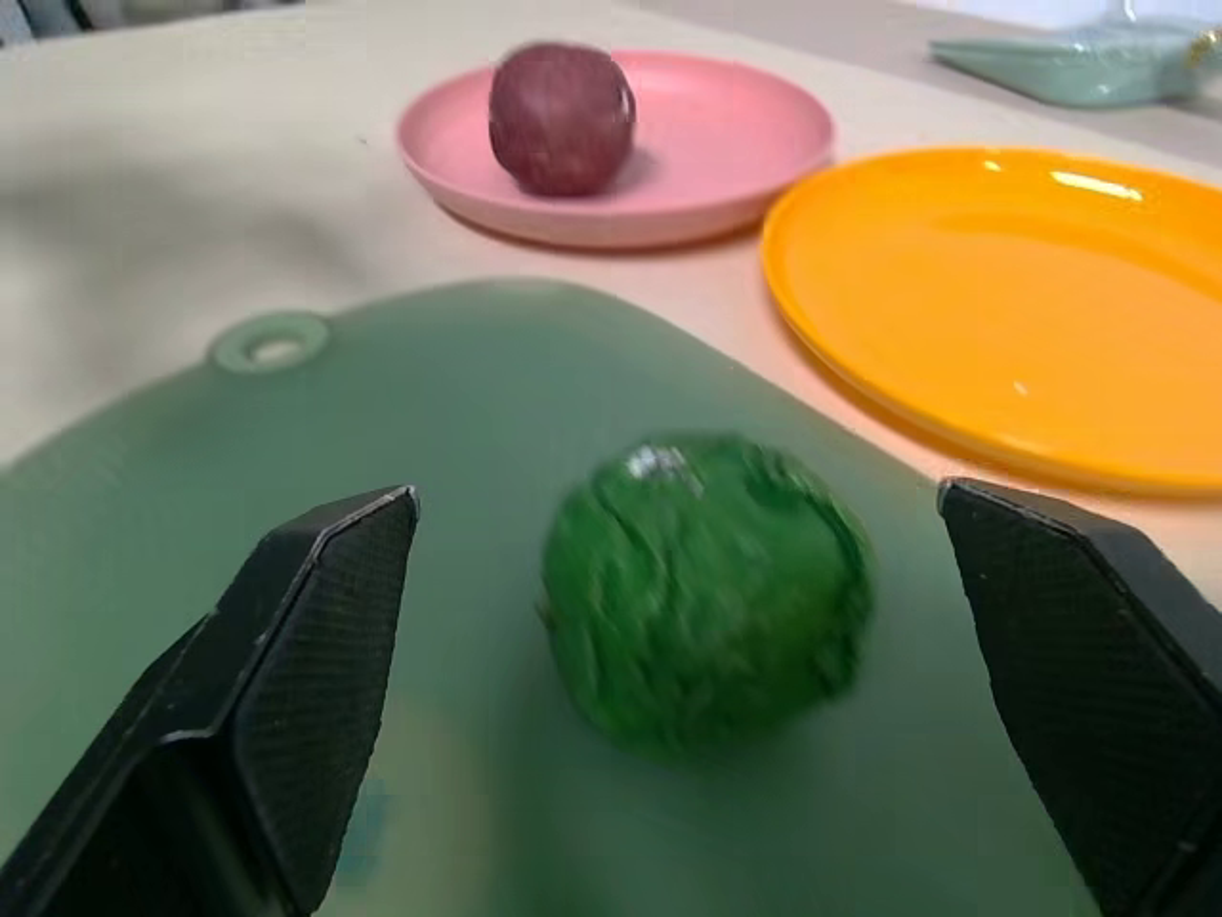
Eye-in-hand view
> Could a parallel gripper set to 0.092 meters close around the pepper?
A. Yes B. No
A.
> Let me know the depth of the pepper.
A. 0.115 meters B. 0.069 meters C. 0.041 meters D. 0.025 meters
A.
